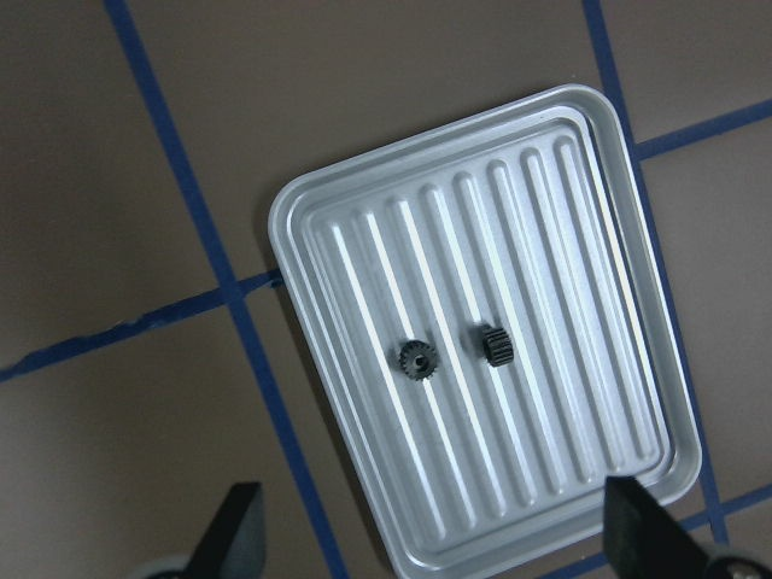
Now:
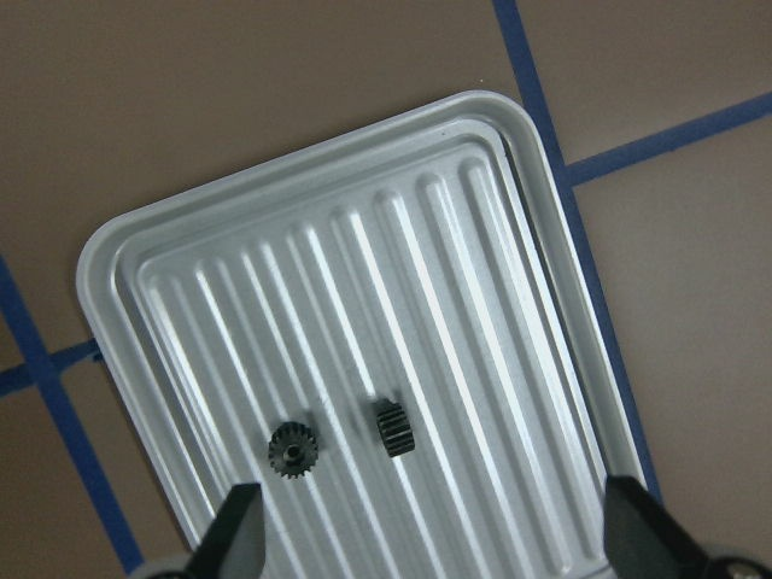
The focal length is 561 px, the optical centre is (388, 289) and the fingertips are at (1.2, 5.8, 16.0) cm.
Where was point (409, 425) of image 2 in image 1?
[510, 342]
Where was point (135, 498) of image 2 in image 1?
[295, 396]
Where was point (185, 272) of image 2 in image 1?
[342, 220]
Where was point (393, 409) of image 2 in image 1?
[498, 330]
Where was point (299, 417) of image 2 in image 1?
[422, 337]
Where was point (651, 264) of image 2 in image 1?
[700, 225]
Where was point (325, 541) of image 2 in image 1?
[436, 434]
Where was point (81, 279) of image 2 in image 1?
[271, 224]
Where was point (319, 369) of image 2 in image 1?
[438, 299]
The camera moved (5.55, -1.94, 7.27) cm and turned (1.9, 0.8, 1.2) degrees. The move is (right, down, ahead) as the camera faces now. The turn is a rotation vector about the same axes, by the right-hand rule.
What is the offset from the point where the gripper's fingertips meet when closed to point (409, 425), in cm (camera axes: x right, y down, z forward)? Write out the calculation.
In image 1: (510, 342)
Lens distortion: small
Without the rotation = (510, 342) rotated by (-1.9, -0.8, -1.2) degrees = (504, 358)
Disparity in x = 504 - 409 = 95 px
Pixels from centre = 504 - 388 = 116 px
Depth = (focal length × move right - pixels from centre × move ahead) / disparity = (561 × 5.55 - 116 × 7.27) / 95 = (3113.55 - 843.32) / 95 = 2270.23 / 95 = 23.9 cm
Right of the camera = (x - centre x) × depth / focal length = (409 - 388) × 23.9 / 561 = 0.9 cm
Down from the camera = (y - centre y) × depth / focal length = (425 - 289) × 23.9 / 561 = 5.8 cm
From the fingertips = (right, down, depth) - fingertips = (0.9, 5.8, 23.9) - (1.2, 5.8, 16.0) = (-0.3, 0.0, 7.9) cm
Would closing now pinch that exact spot? no
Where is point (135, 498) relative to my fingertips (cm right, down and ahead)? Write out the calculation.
In image 1: (295, 396)
Lens distortion: small
Without the rotation = (295, 396) rotated by (-1.9, -0.8, -1.2) degrees = (289, 418)
Disparity in x = 289 - 135 = 154 px
Pixels from centre = 289 - 388 = -99 px
Depth = (focal length × move right - pixels from centre × move ahead) / disparity = (561 × 5.55 - (-99) × 7.27) / 154 = (3113.55 - (-719.73)) / 154 = 3833.28 / 154 = 24.9 cm
Right of the camera = (x - centre x) × depth / focal length = (135 - 388) × 24.9 / 561 = -11.2 cm
Down from the camera = (y - centre y) × depth / focal length = (498 - 289) × 24.9 / 561 = 9.3 cm
From the fingertips = (right, down, depth) - fingertips = (-11.2, 9.3, 24.9) - (1.2, 5.8, 16.0) = (-12.4, 3.5, 8.9) cm
Would closing now pinch that exact spot? no
